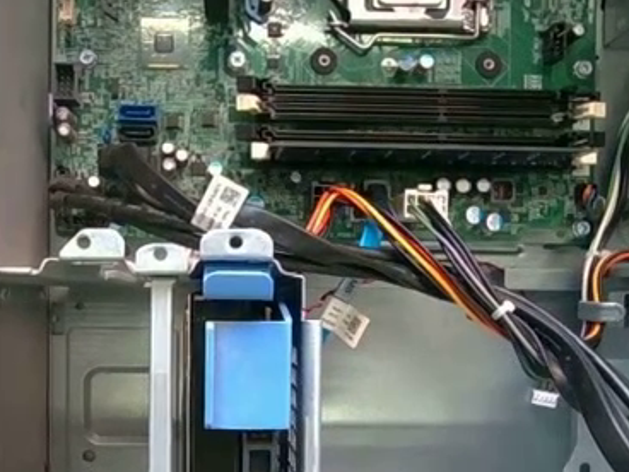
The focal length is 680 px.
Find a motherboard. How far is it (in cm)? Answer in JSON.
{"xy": [395, 50], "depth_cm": 30.3}
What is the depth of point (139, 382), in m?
0.32
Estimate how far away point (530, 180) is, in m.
0.31
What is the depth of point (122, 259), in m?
0.16
